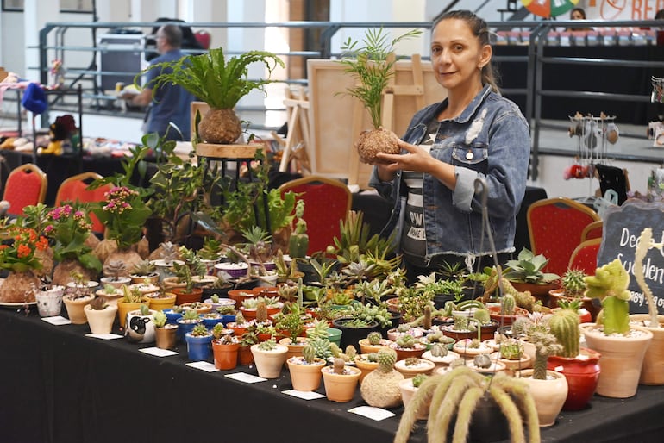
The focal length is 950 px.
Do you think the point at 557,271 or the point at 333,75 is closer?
the point at 557,271

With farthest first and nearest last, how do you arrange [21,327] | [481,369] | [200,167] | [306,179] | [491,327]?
[306,179], [200,167], [21,327], [491,327], [481,369]

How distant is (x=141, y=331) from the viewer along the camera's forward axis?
2.29m

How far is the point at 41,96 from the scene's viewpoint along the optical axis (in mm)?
5961

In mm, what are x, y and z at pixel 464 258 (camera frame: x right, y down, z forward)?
(371, 103, 2678)

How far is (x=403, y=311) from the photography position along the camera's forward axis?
7.48ft

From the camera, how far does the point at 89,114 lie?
36.4 feet

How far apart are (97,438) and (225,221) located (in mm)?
1026

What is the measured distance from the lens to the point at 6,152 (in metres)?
6.57

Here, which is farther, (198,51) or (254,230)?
(198,51)

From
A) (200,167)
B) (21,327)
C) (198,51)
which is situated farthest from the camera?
(198,51)

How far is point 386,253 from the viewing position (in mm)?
2854

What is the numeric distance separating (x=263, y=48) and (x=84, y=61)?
413 centimetres

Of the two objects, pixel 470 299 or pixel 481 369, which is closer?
pixel 481 369

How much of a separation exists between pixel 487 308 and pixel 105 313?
95 cm

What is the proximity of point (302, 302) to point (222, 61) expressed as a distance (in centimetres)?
109

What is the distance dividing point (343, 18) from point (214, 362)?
900 cm

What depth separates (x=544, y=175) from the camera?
6.00 meters

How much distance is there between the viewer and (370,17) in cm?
1024

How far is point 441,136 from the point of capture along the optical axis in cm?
268

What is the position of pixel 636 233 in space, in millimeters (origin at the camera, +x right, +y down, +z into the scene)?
(717, 29, 2246)

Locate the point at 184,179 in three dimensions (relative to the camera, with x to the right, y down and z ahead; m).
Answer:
(-0.50, -0.14, 3.27)

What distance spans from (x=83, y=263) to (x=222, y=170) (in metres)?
0.71
